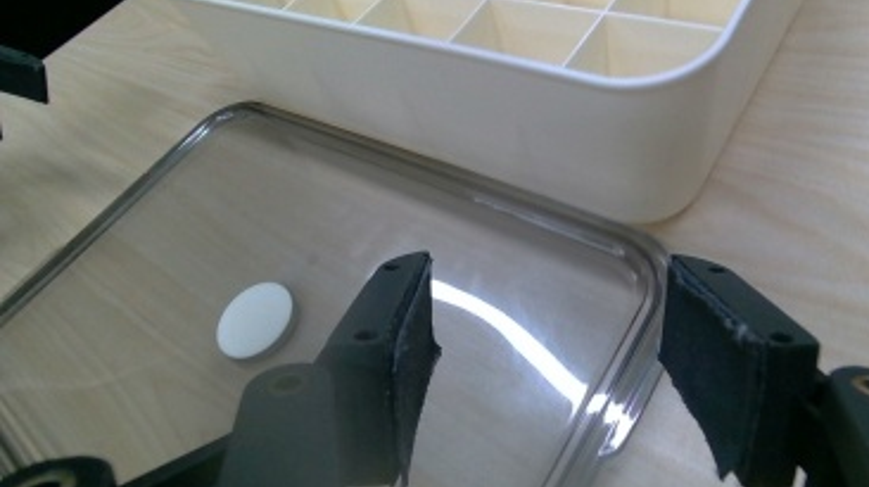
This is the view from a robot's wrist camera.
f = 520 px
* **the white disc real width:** 0.035 meters
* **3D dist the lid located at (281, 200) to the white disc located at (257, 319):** 0.073 meters
